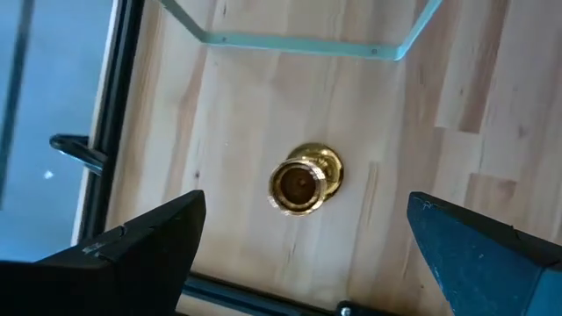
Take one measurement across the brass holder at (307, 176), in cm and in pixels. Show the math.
Real span ≈ 3.3 cm
Opposite edges: (285, 160), (325, 200)
Span in pixels = √((325 - 285)² + (200 - 160)²) = 57 px
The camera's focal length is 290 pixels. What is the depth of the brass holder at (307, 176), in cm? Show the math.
Distance from the camera = focal length · real span / span in pixels = 290 · 3.3 / 57 = 16.8 cm
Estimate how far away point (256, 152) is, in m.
0.34
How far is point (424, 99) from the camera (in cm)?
30.4
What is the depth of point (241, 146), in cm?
34.0
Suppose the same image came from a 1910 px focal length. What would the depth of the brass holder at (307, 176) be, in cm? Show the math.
Distance from the camera = focal length · real span / span in pixels = 1910 · 3.3 / 57 = 110.6 cm
